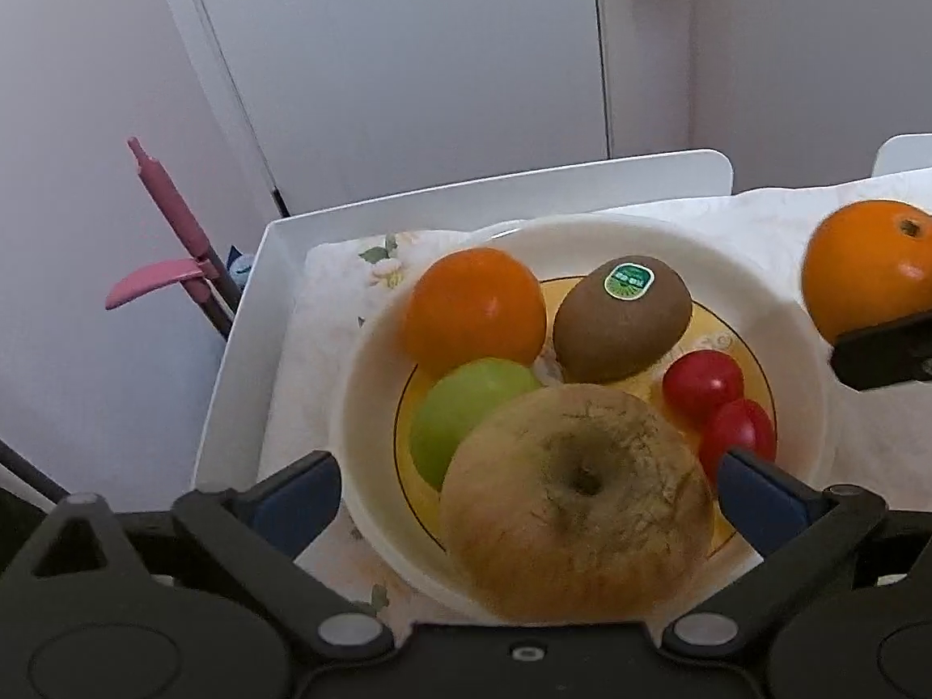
With only the camera's flash lighting them and equally reflective surfaces, which should I tell someone will look dimmer, the small orange @ <879, 261> or the kiwi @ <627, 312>? the kiwi
If someone pokes the right side of the green fruit @ <461, 400> from the camera's perspective, does it slide farther or closer with respect to the kiwi? farther
Reading the image from its right edge, does the small orange @ <879, 261> come later than the kiwi? no
